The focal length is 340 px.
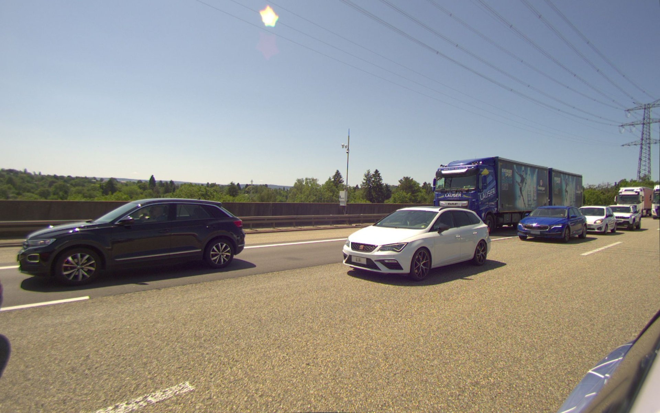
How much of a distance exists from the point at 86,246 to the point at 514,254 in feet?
34.9

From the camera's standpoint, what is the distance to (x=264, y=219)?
17.1 metres

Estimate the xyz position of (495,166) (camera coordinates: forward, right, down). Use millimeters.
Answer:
(17951, 8954, -1841)

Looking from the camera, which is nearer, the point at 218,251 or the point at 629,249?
the point at 218,251

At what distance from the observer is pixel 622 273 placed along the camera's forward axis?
24.6 ft

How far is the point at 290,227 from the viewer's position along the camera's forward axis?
18340mm

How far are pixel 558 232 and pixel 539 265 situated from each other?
21.3 feet

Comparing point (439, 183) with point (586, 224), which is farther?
point (439, 183)

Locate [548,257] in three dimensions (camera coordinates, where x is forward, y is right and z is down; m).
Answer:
(9.66, 6.32, 1.49)

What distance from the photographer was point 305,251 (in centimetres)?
1030

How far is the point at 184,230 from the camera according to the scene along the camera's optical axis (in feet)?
23.6

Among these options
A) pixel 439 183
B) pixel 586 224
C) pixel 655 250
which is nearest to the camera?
pixel 655 250

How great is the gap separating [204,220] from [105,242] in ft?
6.18

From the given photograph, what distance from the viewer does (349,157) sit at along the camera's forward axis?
71.6 ft

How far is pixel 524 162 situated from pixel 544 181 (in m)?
3.25

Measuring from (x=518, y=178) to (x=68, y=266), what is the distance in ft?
68.1

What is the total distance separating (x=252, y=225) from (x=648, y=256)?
15.5m

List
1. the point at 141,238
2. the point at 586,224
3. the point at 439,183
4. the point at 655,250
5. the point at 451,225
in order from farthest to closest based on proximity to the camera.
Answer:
the point at 439,183
the point at 586,224
the point at 655,250
the point at 451,225
the point at 141,238

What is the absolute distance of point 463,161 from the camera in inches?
694

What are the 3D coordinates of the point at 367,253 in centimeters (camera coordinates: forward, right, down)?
(670, 82, 96)

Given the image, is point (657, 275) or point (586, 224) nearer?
point (657, 275)

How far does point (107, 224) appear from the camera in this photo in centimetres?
639

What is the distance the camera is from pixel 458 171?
17305 millimetres
